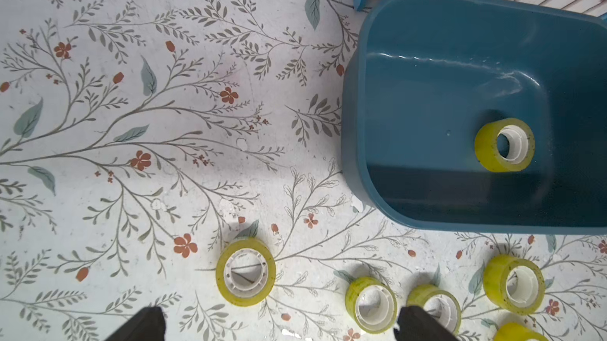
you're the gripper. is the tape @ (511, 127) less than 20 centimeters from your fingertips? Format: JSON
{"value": false}

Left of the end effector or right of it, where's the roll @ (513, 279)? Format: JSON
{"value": "right"}

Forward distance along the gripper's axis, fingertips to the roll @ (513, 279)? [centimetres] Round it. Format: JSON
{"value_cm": 12}

